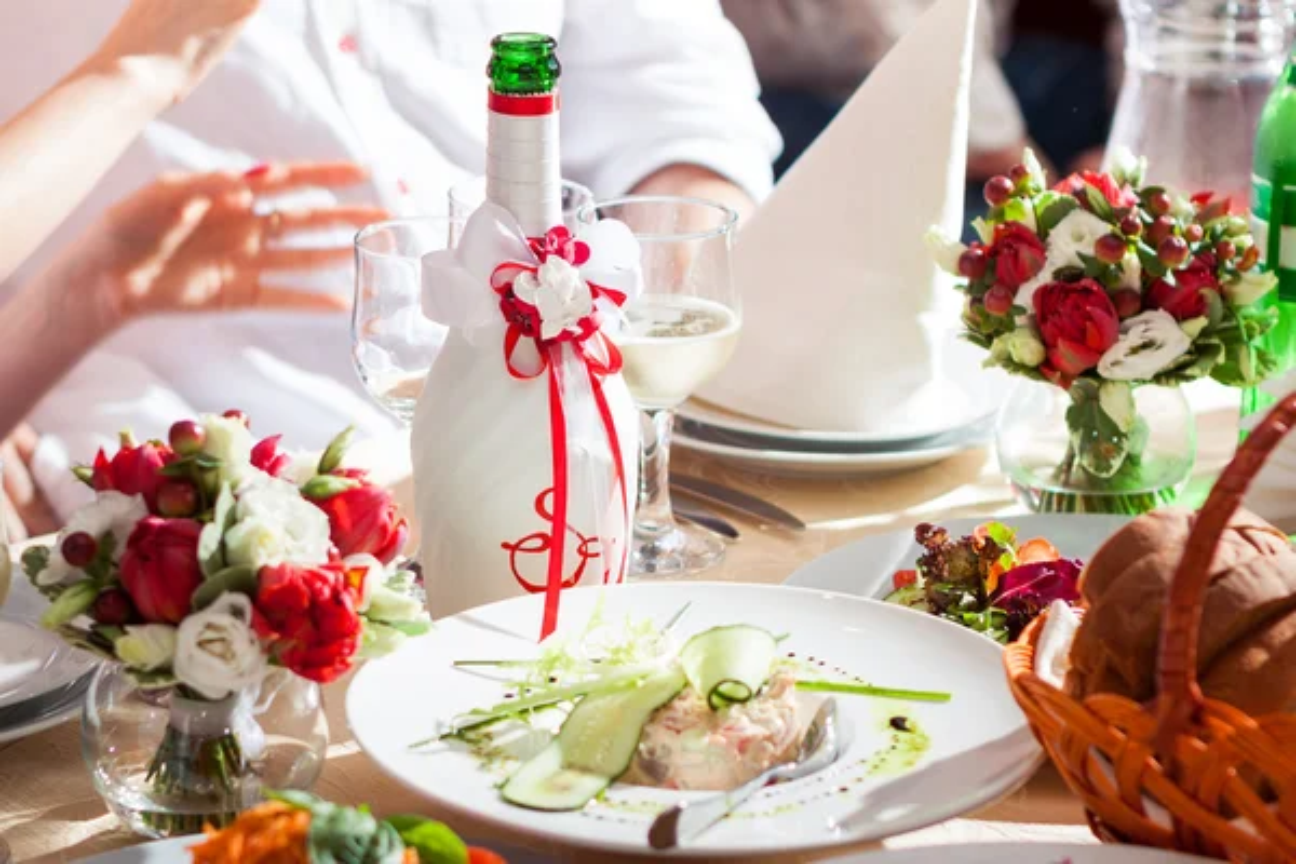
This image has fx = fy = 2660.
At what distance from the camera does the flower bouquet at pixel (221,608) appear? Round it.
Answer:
The flower bouquet at pixel (221,608) has a depth from the camera of 1.0 m.
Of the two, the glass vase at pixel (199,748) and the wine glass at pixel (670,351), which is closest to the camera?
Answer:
When the glass vase at pixel (199,748) and the wine glass at pixel (670,351) are compared by distance to the camera, the closer is the glass vase.
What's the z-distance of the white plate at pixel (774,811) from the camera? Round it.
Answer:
The white plate at pixel (774,811) is at a depth of 1.1 m.
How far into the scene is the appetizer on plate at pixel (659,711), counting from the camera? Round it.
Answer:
The distance from the camera to the appetizer on plate at pixel (659,711) comes out to 1.1 m.
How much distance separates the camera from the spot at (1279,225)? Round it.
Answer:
The spot at (1279,225) appears at a camera distance of 1.4 m.
